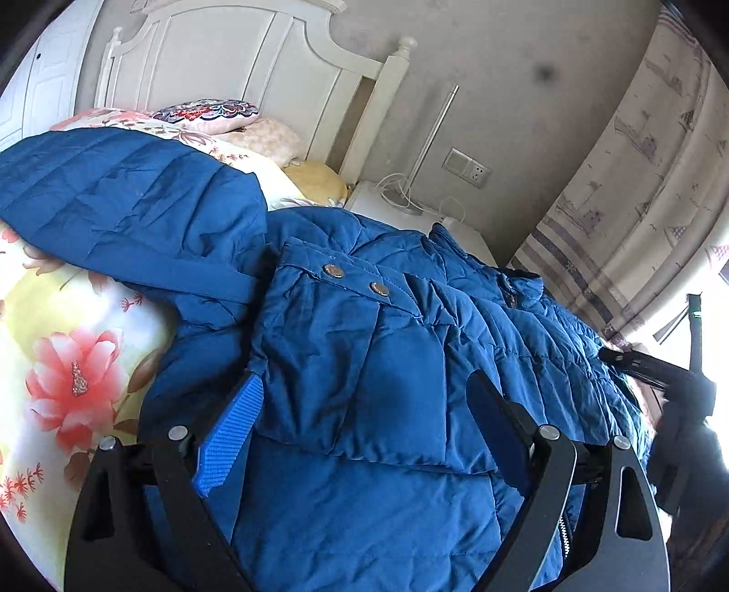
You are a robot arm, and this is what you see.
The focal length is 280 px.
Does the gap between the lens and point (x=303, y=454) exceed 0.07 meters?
yes
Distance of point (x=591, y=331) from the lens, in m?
0.343
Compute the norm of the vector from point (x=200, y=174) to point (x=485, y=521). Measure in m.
0.299
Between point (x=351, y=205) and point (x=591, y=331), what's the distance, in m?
0.649
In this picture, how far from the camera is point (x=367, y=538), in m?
0.088
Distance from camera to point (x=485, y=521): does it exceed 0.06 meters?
yes
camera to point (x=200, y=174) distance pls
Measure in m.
0.176
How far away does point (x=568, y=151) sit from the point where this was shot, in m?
0.773
